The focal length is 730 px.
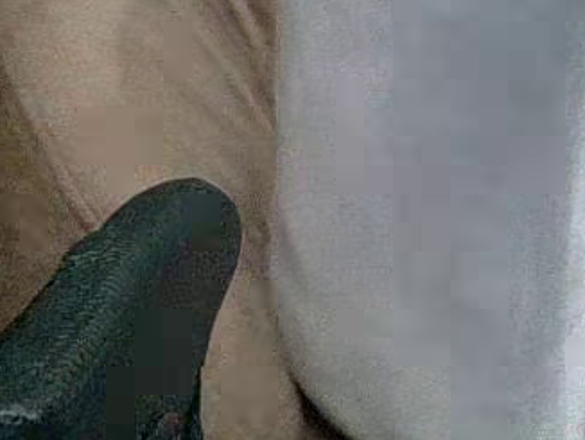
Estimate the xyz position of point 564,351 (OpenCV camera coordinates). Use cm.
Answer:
(11.9, 5.8, 31.3)

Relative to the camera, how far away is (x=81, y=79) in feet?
1.17

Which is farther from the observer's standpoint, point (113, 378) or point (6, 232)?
point (6, 232)

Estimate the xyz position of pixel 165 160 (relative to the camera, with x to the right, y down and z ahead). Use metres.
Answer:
(-0.060, -0.030, 0.371)

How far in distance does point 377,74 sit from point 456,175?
0.186ft

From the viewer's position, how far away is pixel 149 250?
8.0 cm

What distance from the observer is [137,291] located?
76 millimetres

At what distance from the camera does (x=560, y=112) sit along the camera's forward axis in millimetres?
276

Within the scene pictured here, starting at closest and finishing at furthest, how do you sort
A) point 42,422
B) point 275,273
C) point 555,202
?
point 42,422 → point 555,202 → point 275,273

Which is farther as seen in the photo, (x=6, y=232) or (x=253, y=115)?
(x=253, y=115)

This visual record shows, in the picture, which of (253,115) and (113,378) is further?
(253,115)

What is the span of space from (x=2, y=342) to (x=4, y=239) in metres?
0.27

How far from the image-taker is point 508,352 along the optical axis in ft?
1.06

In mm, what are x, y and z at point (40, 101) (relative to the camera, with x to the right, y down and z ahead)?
(-110, -53, 341)

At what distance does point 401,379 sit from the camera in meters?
0.37

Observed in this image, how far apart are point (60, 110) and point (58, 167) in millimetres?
29

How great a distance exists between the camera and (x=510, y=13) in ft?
0.90

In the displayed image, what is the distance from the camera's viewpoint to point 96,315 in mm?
71

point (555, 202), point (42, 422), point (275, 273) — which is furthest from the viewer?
point (275, 273)

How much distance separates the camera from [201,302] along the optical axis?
91mm

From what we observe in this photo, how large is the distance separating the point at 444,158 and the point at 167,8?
0.22 m

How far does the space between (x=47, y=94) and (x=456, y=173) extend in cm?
18.6

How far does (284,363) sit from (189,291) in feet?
1.01
